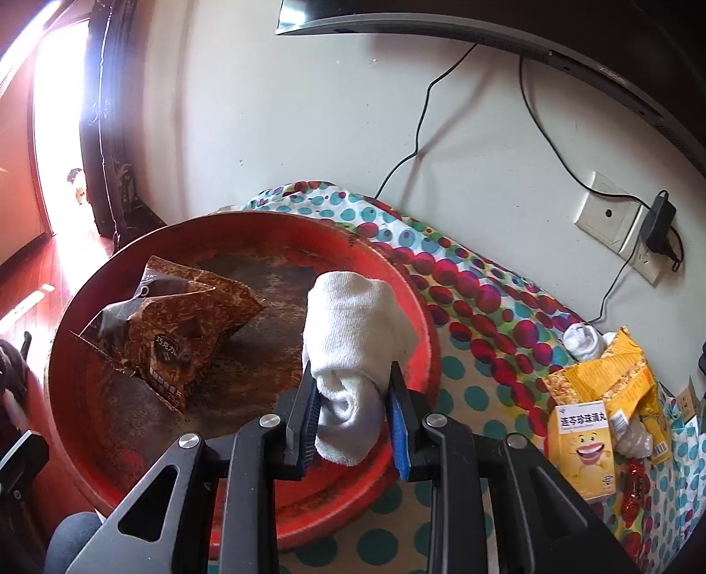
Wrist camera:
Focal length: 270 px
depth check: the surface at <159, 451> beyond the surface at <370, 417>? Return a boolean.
true
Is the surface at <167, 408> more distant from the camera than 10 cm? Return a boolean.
true
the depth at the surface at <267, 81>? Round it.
roughly 45 cm
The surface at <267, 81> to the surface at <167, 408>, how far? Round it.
roughly 65 cm
